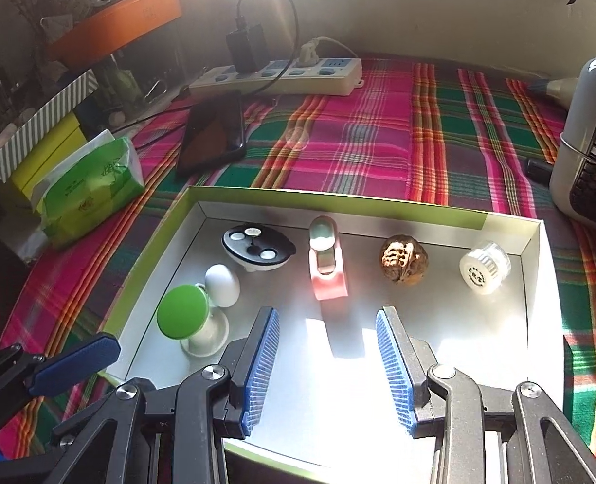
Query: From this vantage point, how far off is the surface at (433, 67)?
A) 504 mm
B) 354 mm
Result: B
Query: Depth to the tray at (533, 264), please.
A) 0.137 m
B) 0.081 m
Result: A
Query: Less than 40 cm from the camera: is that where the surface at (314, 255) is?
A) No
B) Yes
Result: B
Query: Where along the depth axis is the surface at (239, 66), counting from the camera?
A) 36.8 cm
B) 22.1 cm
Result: A
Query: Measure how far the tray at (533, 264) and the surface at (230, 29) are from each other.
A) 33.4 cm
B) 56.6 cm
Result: B
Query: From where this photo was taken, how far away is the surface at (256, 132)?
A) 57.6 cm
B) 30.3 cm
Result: B
